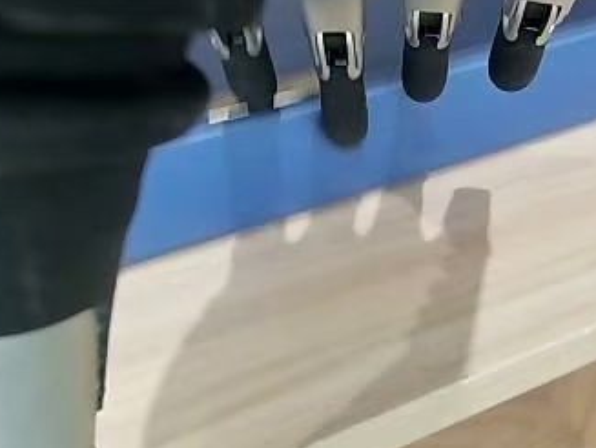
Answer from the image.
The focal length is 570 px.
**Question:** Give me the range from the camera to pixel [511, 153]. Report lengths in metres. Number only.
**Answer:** 0.222

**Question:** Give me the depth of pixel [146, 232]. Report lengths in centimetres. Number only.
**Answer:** 18.9

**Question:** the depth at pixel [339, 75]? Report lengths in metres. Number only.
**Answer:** 0.164

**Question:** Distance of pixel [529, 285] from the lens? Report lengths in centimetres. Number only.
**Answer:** 17.1

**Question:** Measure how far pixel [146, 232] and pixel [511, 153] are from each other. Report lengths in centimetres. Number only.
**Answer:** 14.0

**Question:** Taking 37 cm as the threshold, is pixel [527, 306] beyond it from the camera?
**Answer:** Nope

